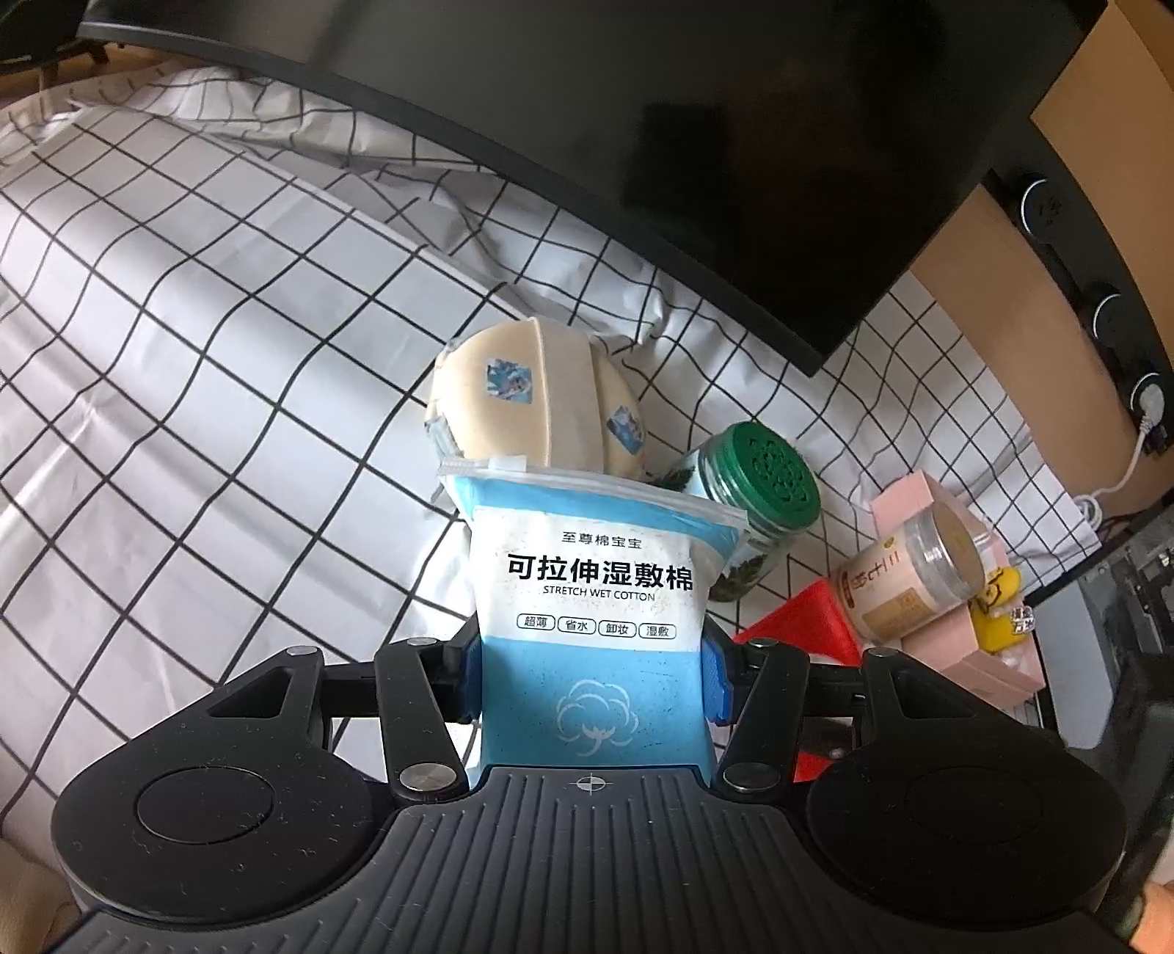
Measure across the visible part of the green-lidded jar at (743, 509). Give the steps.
Actual span: about 7.1 cm
Endpoints: (698, 448), (781, 561)
Span in pixels = sqrt((781 - 698)^2 + (561 - 448)^2) = 140 px
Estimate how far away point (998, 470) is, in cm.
49.6
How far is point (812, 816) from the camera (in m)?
0.050
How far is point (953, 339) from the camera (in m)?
0.440
